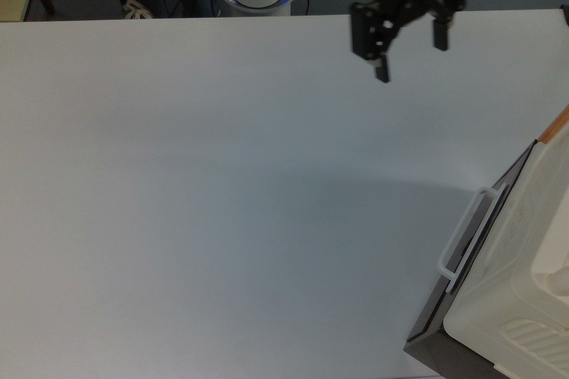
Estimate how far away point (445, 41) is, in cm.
59.4
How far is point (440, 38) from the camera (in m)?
0.60
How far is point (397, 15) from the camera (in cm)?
52.9
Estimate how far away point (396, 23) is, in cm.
53.3
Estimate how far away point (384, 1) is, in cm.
51.8
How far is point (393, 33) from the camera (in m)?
0.54
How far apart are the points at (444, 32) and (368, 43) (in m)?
0.12
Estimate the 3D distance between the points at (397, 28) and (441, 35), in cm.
8.6
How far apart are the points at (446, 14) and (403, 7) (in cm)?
7.7
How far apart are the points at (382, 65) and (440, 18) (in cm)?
9.6
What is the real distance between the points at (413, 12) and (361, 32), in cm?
7.0
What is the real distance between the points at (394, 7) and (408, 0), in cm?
1.6
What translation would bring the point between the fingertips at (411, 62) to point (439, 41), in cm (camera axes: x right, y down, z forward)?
3.5, -2.8, 0.1
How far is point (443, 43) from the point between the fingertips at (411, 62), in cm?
4.6
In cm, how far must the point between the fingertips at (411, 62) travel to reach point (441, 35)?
4.9
